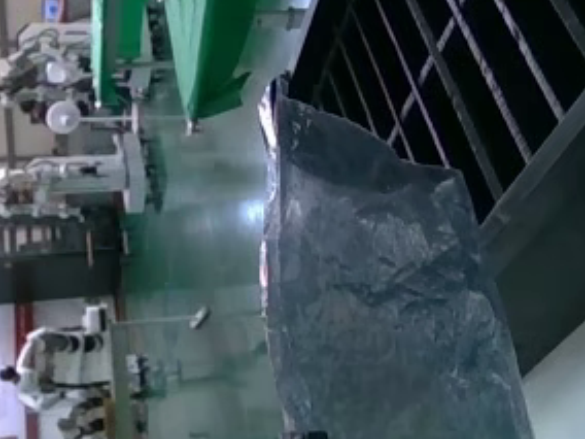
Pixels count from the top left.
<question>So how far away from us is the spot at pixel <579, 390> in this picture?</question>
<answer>Depth: 64.0cm.</answer>
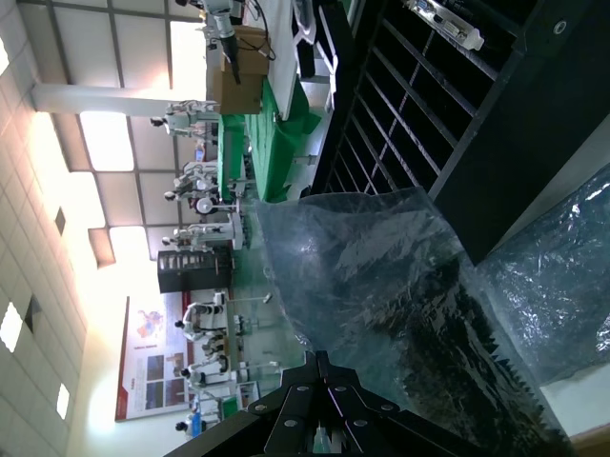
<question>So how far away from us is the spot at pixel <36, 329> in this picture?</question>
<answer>Depth: 557.0cm.</answer>
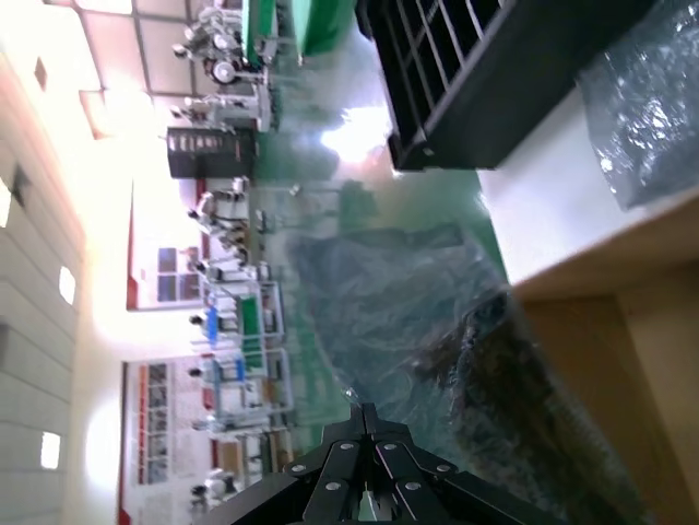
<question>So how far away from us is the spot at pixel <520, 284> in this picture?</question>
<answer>Depth: 36.5cm.</answer>
